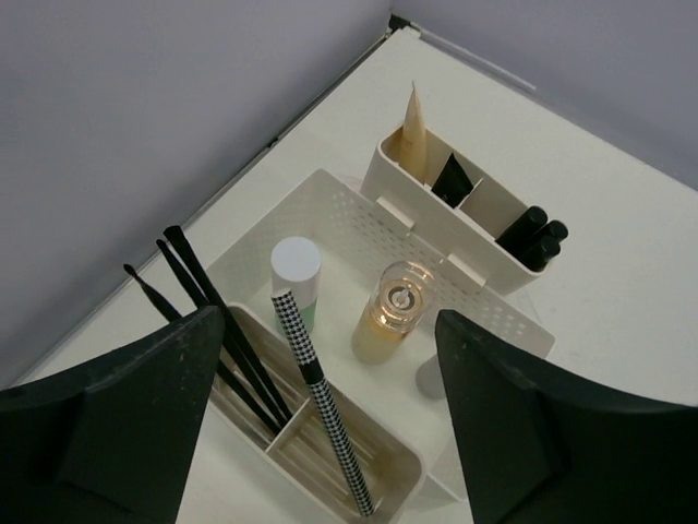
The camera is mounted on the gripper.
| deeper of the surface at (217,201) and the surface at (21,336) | the surface at (217,201) |
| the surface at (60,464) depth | 67 mm |
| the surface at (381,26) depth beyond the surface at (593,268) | 146 mm |
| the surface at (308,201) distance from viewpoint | 321 mm |
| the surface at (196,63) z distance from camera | 322 mm |
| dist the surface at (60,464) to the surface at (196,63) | 323 mm |
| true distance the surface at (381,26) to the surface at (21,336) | 531 mm |
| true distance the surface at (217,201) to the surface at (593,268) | 368 mm |
